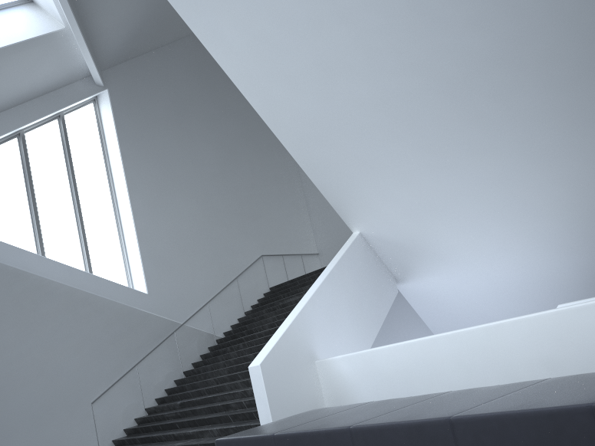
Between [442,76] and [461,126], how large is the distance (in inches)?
44.7

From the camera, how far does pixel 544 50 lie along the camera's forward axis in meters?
8.98

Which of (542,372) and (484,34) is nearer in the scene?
(542,372)

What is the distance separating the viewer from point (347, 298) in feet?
46.6

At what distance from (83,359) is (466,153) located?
32.6 ft

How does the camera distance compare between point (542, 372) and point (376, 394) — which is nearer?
point (542, 372)

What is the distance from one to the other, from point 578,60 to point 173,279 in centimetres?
1281

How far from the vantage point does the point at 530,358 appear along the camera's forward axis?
8.73 m

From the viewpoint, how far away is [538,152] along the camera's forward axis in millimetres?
10727

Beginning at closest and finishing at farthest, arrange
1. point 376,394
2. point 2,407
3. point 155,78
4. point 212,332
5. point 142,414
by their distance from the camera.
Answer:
point 376,394 → point 2,407 → point 142,414 → point 212,332 → point 155,78

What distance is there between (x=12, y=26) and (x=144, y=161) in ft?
17.6

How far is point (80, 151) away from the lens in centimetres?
1841

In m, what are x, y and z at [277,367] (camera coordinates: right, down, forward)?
(-0.32, 2.33, 10.93)

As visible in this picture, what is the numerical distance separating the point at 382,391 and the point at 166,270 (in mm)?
9444

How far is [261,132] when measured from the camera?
24.5m

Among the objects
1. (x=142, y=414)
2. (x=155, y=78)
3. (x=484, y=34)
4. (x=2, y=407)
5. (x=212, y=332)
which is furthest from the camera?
(x=155, y=78)

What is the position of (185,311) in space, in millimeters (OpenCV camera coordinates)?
(-3116, 2459, 18853)

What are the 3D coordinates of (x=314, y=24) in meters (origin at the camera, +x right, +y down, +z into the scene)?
(0.27, -3.07, 10.54)

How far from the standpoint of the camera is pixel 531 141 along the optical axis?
34.7ft

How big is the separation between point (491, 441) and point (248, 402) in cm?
836

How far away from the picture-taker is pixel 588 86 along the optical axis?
9146mm

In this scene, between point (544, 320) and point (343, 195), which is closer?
point (544, 320)

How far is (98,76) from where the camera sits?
59.9 feet
